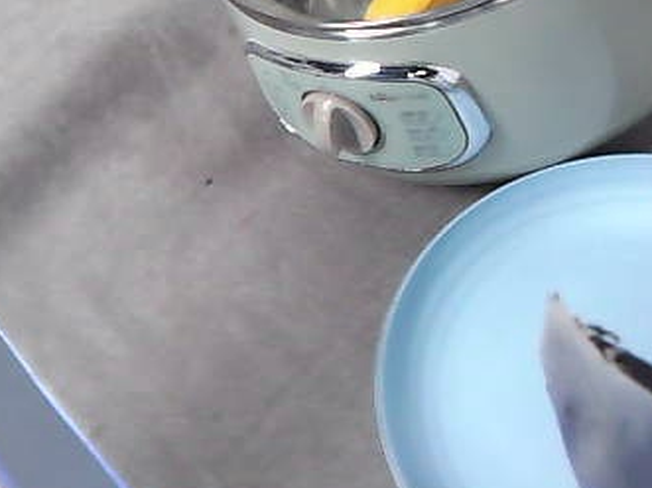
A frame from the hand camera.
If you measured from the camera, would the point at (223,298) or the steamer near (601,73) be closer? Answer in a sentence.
Weighing the point at (223,298) against the steamer near (601,73) for camera distance, the nearer is the steamer near (601,73).
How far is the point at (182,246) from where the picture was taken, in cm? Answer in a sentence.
The distance between the lens and the point at (182,246) is 51.6 centimeters.
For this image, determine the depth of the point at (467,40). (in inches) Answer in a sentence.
From the lens, the point at (467,40) is about 14.0 inches away.
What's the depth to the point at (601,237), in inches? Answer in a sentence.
Measured from the camera, the point at (601,237) is 16.7 inches away.
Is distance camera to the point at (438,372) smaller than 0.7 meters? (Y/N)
Y
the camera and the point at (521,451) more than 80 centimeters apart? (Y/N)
N
